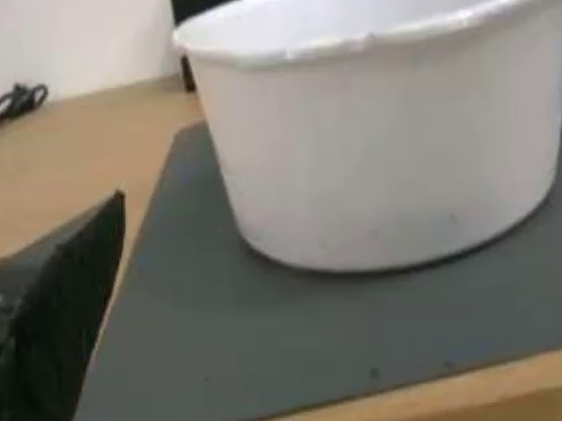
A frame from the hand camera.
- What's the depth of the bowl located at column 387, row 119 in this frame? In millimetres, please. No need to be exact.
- 282 millimetres
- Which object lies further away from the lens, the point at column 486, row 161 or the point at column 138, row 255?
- the point at column 138, row 255
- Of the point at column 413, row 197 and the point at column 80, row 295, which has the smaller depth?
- the point at column 80, row 295
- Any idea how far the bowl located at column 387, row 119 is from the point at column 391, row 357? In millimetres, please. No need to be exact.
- 78 millimetres
